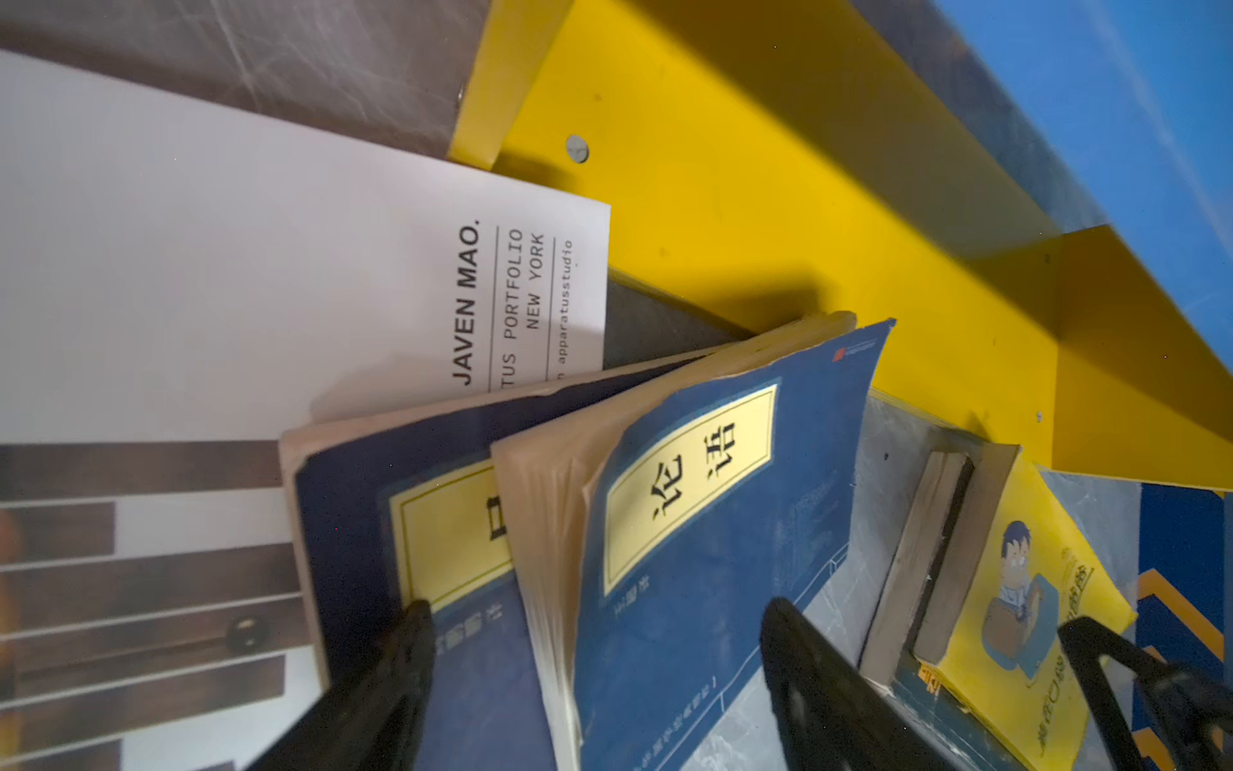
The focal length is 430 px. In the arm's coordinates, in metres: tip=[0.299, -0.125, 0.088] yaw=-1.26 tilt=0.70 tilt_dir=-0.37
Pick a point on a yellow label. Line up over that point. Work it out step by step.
Yellow label: pixel (695, 486)
Spot straight below the gripper: (570, 602)
Error right in the picture ≈ 0.050 m
Error up in the picture ≈ 0.021 m
Picture right, in the arm's axes = (cos(yaw), sin(yaw)) = (cos(-1.26), sin(-1.26)) = (0.306, -0.952)
Picture up, in the arm's axes = (-sin(yaw), cos(yaw)) = (0.952, 0.306)
Move = error right × picture right + error up × picture up = 0.050 × (0.306, -0.952) + 0.021 × (0.952, 0.306) = (0.035, -0.041) m
Goal = tip + move = (0.299, -0.125) + (0.035, -0.041) = (0.334, -0.166) m
Distance to move = √(0.035² + (-0.041)²) = 0.054 m
Already lined up (within 0.02 m)? 0.054 ≥ 0.02, so no
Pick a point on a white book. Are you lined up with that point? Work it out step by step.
White book: pixel (232, 268)
Spot straight below the gripper: (570, 602)
Error right in the picture ≈ -0.074 m
Error up in the picture ≈ 0.075 m
Picture right, in the arm's axes = (cos(yaw), sin(yaw)) = (cos(-1.26), sin(-1.26)) = (0.306, -0.952)
Picture up, in the arm's axes = (-sin(yaw), cos(yaw)) = (0.952, 0.306)
Move = error right × picture right + error up × picture up = -0.074 × (0.306, -0.952) + 0.075 × (0.952, 0.306) = (0.049, 0.093) m
Goal = tip + move = (0.299, -0.125) + (0.049, 0.093) = (0.348, -0.032) m
Distance to move = √(0.049² + 0.093²) = 0.105 m
Lined up (within 0.02 m)? 0.105 ≥ 0.02, so no
